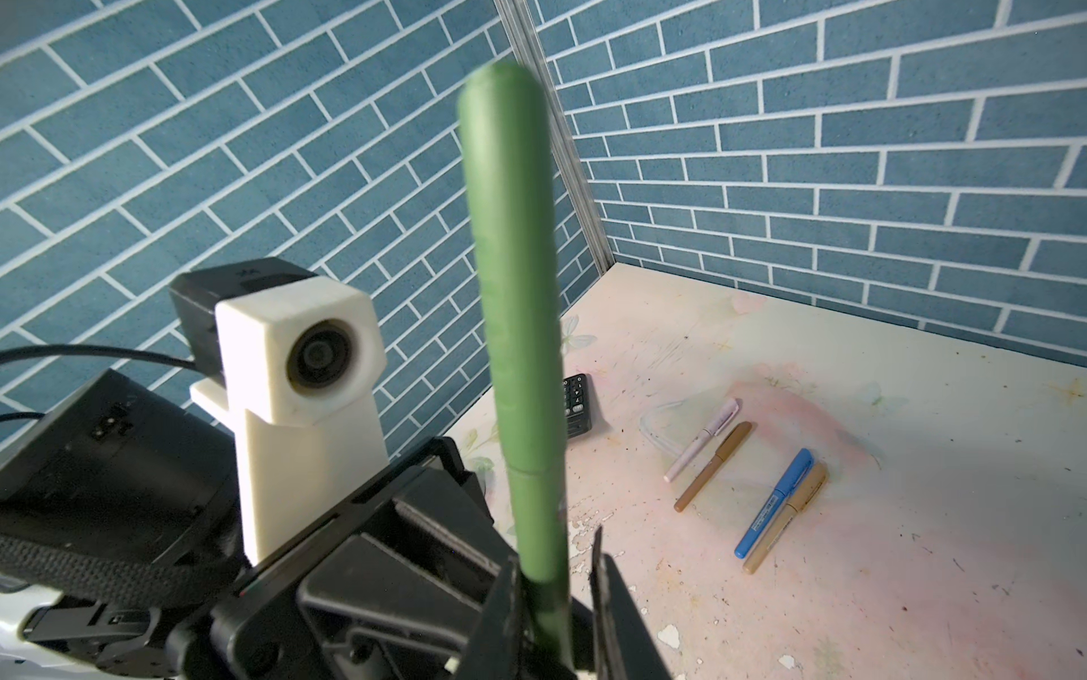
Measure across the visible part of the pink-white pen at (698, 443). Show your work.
Physical size ≈ 13.7 cm
Opposite edges: (665, 480), (736, 402)
Size in the image = √((736 − 665)² + (480 − 402)²) = 105 px
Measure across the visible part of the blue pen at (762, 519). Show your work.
Physical size ≈ 13.7 cm
Opposite edges: (737, 556), (810, 452)
Size in the image = √((810 − 737)² + (556 − 452)²) = 127 px
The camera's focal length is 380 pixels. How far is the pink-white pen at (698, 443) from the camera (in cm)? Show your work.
Depth = focal length × physical size / size in the image = 380 × 13.7 / 105 = 49.6 cm
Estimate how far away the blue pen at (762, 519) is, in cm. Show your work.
Depth = focal length × physical size / size in the image = 380 × 13.7 / 127 = 41.0 cm
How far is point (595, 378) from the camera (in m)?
0.655
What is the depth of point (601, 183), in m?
0.751
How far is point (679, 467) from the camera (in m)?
0.486
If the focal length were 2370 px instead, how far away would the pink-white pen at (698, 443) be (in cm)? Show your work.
Depth = focal length × physical size / size in the image = 2370 × 13.7 / 105 = 309.2 cm
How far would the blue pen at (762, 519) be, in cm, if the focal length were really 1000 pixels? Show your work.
Depth = focal length × physical size / size in the image = 1000 × 13.7 / 127 = 107.9 cm
